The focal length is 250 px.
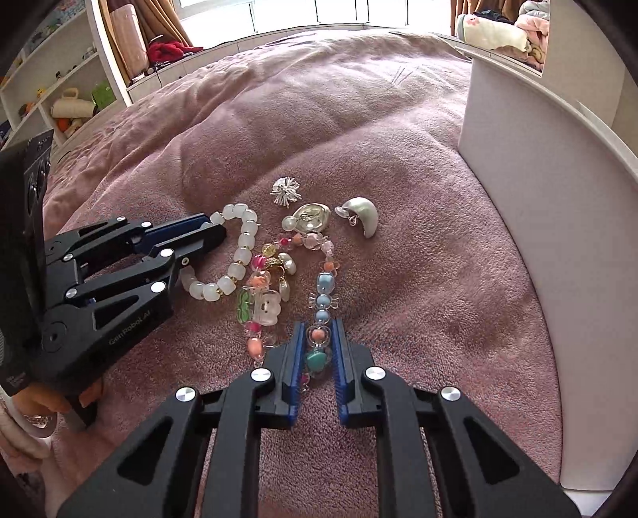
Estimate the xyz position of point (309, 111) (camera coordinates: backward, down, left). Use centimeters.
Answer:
(-19.8, -14.5, 0.9)

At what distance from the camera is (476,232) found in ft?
0.425

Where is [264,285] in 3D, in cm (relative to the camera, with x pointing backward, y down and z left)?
(-13.2, 1.1, 3.0)

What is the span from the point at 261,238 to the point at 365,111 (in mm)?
168

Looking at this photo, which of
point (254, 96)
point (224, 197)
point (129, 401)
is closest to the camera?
point (129, 401)

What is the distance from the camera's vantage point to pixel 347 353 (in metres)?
0.087

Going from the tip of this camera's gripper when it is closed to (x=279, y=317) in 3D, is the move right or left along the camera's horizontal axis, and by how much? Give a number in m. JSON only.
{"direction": "left", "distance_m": 0.021}

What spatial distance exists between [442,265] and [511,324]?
5.4 cm

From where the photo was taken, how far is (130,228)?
0.415ft

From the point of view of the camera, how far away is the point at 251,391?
6.4cm

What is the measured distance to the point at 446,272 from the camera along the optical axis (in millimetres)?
119

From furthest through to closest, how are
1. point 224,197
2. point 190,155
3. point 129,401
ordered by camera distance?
point 190,155 > point 224,197 > point 129,401

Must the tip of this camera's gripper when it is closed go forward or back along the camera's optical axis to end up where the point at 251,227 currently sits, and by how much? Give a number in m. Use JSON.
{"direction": "forward", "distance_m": 0.021}

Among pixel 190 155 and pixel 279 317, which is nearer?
pixel 279 317

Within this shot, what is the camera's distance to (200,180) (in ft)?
0.564

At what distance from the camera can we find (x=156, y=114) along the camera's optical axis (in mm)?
245

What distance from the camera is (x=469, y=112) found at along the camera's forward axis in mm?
139

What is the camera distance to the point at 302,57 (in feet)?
0.917

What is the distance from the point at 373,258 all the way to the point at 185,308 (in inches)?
4.44

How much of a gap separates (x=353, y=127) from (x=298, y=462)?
0.246m

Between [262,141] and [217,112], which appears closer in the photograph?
[262,141]

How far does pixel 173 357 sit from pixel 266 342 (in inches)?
2.31

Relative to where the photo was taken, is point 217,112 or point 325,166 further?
point 217,112

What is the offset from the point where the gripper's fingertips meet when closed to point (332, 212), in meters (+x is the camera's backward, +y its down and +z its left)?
(-0.019, -0.069, -0.007)

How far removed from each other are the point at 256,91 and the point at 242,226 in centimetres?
20.6

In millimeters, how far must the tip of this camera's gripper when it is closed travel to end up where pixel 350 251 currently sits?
48

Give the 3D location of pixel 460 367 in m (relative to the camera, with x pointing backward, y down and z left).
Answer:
(-0.095, 0.049, -0.067)
